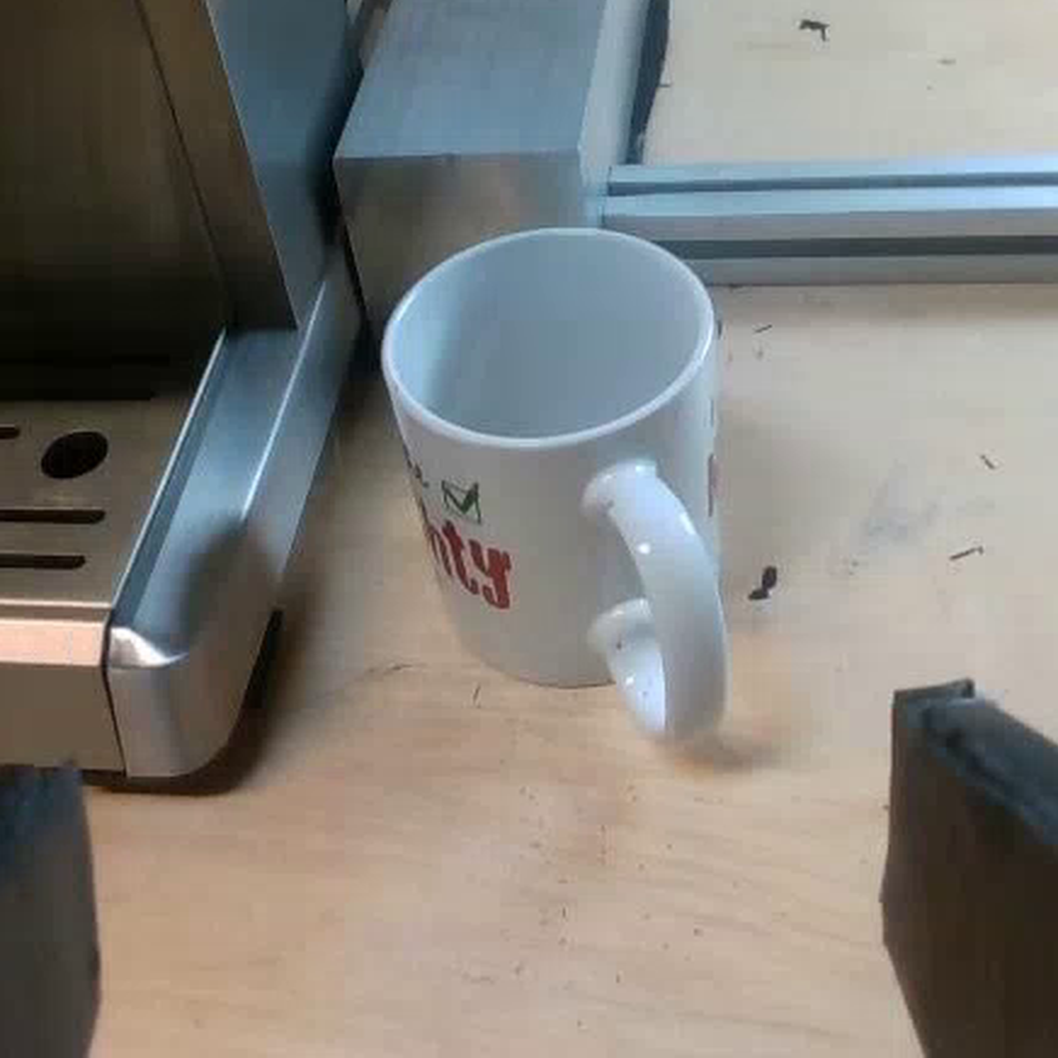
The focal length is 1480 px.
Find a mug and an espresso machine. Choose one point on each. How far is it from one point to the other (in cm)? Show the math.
Mug: pixel (549, 355), depth ~ 40.9 cm
Espresso machine: pixel (3, 306), depth ~ 45.8 cm
Offset in the image plane ~ 16.6 cm
Depth offset = 45.8 - 40.9 = 4.9 cm
Distance = sqrt(offset in the image plane**2 + depth offset**2) = sqrt(16.6**2 + 4.9**2) = 17.3 cm
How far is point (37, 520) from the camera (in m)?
0.40
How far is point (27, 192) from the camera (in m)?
0.43
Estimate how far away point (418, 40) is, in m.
0.49
